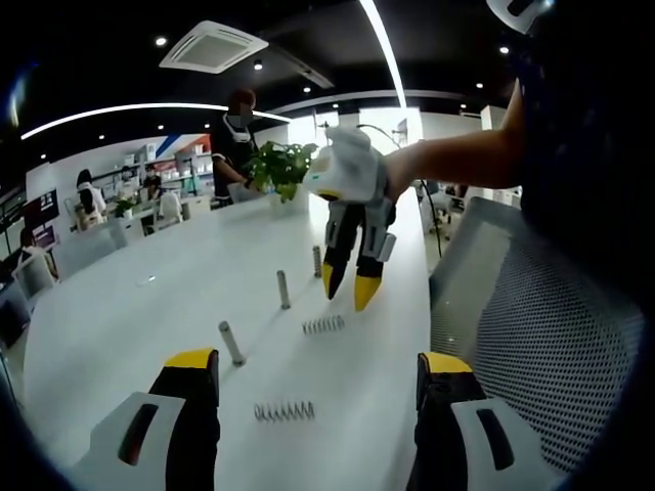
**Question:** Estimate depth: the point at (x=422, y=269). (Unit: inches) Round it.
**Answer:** Roughly 15 in.

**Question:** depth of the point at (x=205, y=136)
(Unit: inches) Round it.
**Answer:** Roughly 151 in.

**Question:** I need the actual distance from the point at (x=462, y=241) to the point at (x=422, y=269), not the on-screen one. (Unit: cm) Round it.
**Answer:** Roughly 11 cm.

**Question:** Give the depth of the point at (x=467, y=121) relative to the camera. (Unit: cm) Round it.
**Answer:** Roughly 347 cm.

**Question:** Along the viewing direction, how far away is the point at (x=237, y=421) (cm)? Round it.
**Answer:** Roughly 14 cm.

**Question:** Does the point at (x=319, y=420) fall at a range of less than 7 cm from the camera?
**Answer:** No.

